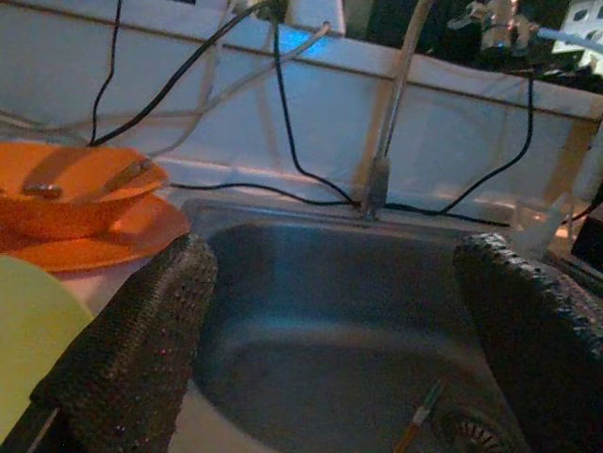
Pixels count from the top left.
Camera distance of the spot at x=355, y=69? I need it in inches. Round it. The spot at x=355, y=69 sits about 20 in away.
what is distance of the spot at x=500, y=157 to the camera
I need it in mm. The spot at x=500, y=157 sits about 618 mm away.
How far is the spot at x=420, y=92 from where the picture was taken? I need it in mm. The depth is 553 mm.
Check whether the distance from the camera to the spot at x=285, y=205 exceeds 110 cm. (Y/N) N
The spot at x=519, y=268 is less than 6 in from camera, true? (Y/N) Y
